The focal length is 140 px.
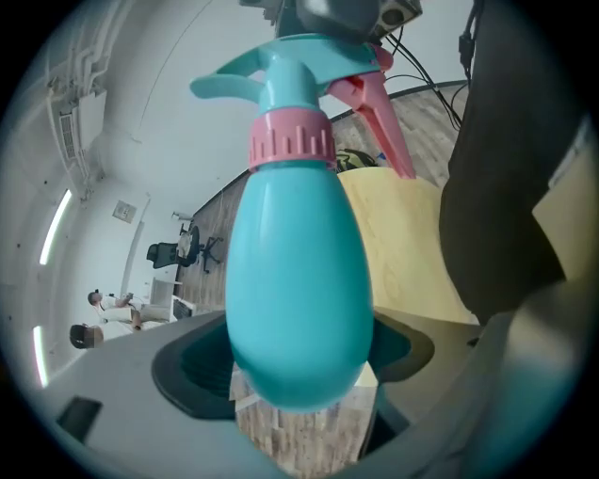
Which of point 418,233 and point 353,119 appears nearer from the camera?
point 418,233

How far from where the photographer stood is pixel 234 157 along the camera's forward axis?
2.449 meters

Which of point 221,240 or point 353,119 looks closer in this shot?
point 353,119

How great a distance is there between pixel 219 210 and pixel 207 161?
44.80 inches

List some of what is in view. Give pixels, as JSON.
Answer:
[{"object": "pink collar", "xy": [290, 143]}, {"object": "teal spray bottle", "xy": [300, 279]}]

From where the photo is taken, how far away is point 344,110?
1.702 metres

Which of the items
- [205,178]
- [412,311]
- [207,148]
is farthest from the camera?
[205,178]

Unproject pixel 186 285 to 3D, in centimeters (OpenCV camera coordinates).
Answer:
(-295.5, 122.2, 304.5)

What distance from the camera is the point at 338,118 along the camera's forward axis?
1.812 meters

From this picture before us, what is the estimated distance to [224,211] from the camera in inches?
113.45

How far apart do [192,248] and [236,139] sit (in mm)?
2066

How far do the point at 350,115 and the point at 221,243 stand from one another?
3.140 meters

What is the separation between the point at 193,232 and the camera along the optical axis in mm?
2149

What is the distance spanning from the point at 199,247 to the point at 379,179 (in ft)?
9.049

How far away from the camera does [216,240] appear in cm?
246.1

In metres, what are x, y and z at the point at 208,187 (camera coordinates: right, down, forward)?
(-2.320, -1.315, 3.137)

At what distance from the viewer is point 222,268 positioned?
2190 millimetres

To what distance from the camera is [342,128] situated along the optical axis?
5.602ft
